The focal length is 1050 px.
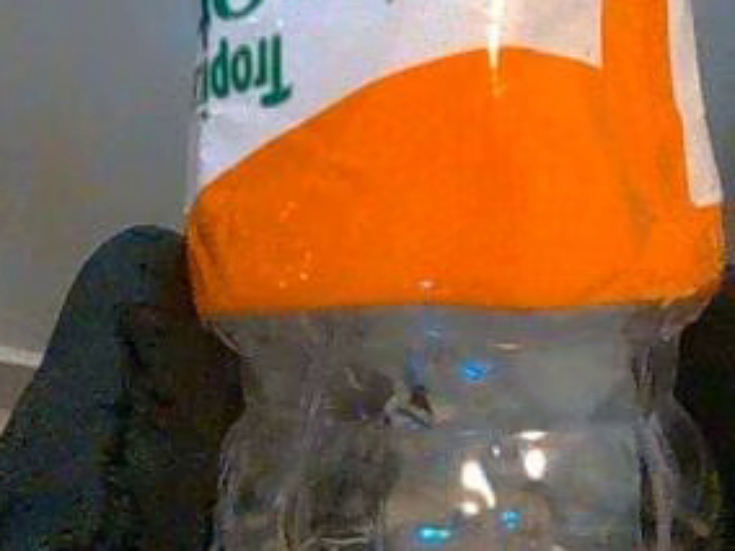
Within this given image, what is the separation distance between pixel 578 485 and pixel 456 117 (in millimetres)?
26

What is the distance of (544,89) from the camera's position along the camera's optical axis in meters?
0.07

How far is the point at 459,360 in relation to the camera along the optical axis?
0.226ft

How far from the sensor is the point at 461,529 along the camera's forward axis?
2.82 inches

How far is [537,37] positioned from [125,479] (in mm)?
38

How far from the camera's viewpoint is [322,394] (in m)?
0.07

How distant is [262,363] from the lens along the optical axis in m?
0.08

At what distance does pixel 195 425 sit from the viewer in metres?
0.08

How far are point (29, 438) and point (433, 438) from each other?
0.03m

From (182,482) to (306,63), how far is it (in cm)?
3.0

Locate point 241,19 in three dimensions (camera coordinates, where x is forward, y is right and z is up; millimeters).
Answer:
(73, -9, 18)

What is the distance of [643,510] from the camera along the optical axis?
2.88 inches

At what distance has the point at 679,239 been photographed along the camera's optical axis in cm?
7.0

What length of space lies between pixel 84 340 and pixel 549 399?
3.4cm

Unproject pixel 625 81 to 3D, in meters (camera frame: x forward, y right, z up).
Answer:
(0.068, 0.017, 0.013)

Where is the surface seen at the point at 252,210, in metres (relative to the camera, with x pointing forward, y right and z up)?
(0.072, -0.008, 0.005)

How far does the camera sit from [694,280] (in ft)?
0.23
